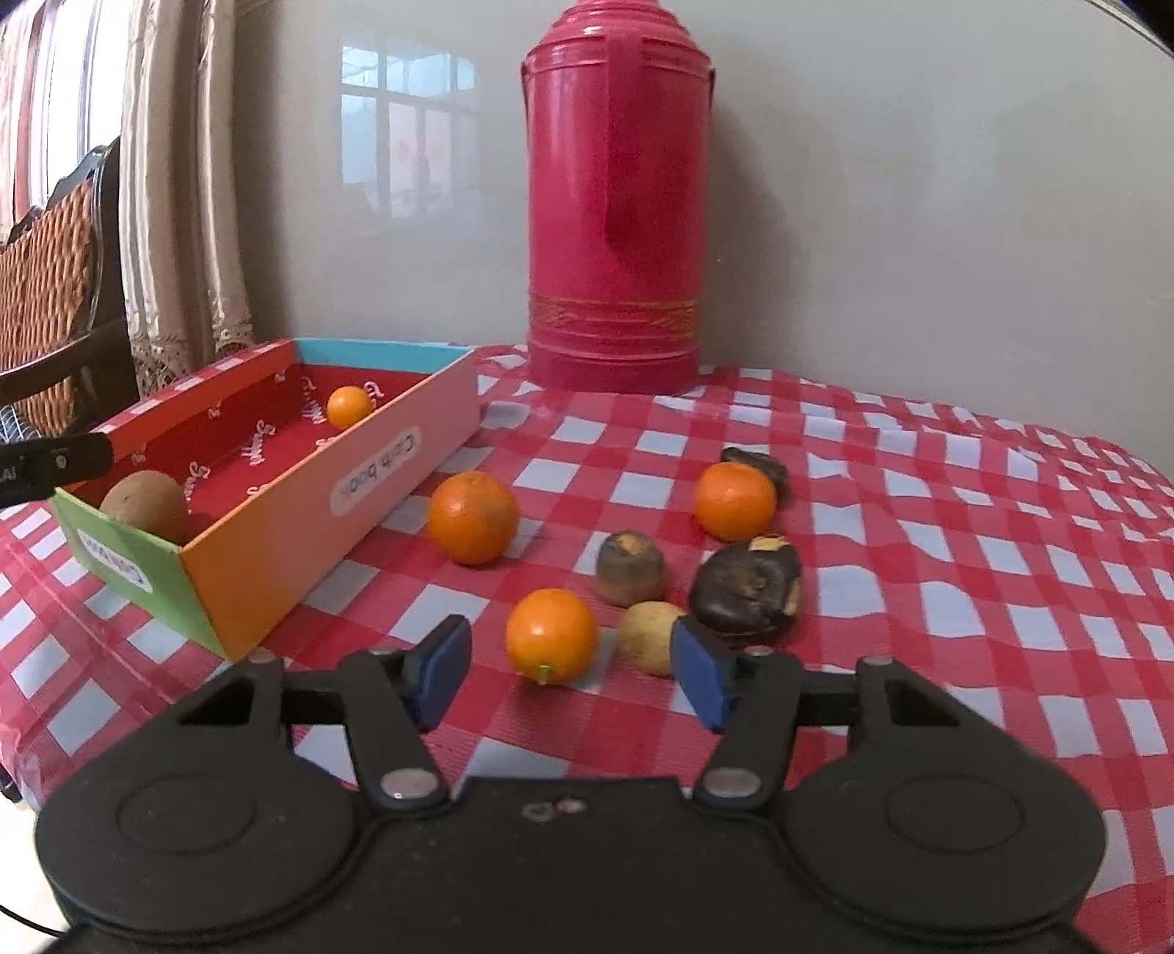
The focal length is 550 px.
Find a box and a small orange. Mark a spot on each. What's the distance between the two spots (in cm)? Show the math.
Box: pixel (283, 492), depth ≈ 19.4 cm
Small orange: pixel (735, 501), depth ≈ 24.4 cm
Offset in the image plane ≈ 18.8 cm
Depth offset = 24.4 - 19.4 = 5.0 cm
Distance = sqrt(offset in the image plane^2 + depth offset^2) = sqrt(18.8^2 + 5.0^2) = 19.5 cm
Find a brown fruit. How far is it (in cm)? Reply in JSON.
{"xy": [148, 501], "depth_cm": 21.0}
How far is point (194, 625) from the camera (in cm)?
17.4
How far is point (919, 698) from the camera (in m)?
0.07
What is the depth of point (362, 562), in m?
0.24
